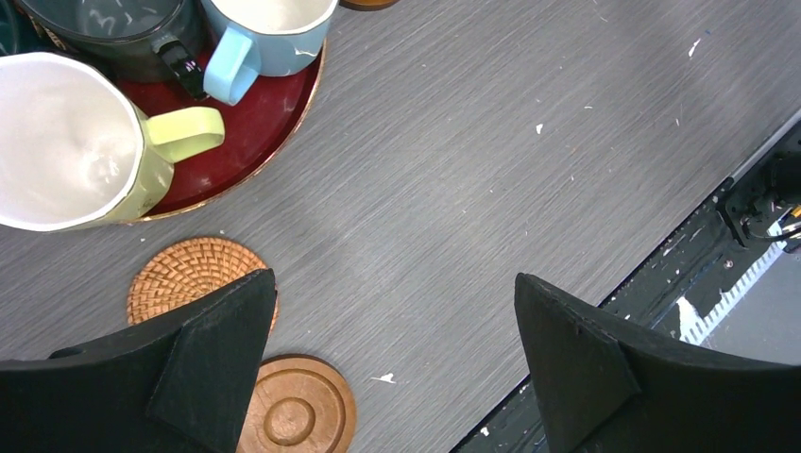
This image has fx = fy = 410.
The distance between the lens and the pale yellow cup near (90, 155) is 28 cm.
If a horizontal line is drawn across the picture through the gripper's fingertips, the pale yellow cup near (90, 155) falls above it.
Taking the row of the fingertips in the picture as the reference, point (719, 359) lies below it.
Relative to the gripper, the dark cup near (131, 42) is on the left.
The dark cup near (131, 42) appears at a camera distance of 22 cm.
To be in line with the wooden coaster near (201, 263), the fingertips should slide 15 cm left.
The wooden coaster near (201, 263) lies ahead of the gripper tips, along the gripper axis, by 10 cm.
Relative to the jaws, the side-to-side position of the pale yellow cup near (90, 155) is 21 cm left.
